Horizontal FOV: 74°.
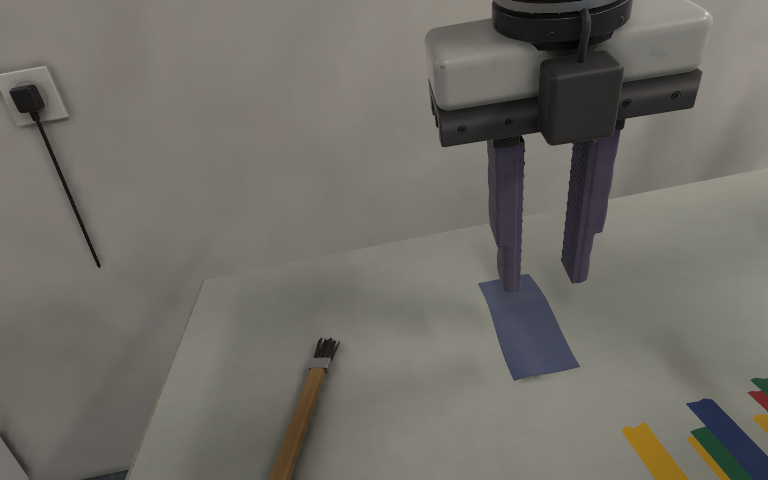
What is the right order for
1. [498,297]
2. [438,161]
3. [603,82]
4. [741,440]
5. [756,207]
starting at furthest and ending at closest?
1. [438,161]
2. [756,207]
3. [498,297]
4. [741,440]
5. [603,82]

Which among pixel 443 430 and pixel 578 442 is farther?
pixel 443 430

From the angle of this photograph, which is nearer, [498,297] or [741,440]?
[741,440]

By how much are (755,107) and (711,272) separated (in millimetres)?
777

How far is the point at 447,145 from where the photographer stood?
0.27 m

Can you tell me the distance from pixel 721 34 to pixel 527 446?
3.148 ft

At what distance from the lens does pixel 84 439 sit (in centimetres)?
116.0

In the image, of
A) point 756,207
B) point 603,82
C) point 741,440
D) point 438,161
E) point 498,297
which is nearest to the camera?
point 603,82

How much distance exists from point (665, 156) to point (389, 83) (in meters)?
0.58

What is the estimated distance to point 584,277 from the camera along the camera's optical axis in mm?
350

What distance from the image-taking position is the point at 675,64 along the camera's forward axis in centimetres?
24.3

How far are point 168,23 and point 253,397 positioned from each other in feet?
2.23

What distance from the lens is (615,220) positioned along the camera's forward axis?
55.2cm

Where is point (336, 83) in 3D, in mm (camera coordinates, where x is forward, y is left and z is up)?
(891, 83, 273)

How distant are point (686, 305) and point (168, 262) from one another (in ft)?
2.91

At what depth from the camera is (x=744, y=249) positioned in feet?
1.53

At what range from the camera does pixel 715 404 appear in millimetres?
321

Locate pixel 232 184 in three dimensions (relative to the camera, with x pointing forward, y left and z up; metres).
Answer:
(0.946, 0.281, 0.103)

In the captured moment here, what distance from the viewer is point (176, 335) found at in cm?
107.1

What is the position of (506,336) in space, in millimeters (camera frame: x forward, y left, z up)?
(409, -98, -77)

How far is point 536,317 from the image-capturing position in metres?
0.42

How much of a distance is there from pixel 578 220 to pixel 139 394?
3.604 feet

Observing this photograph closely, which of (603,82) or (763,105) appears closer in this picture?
(603,82)
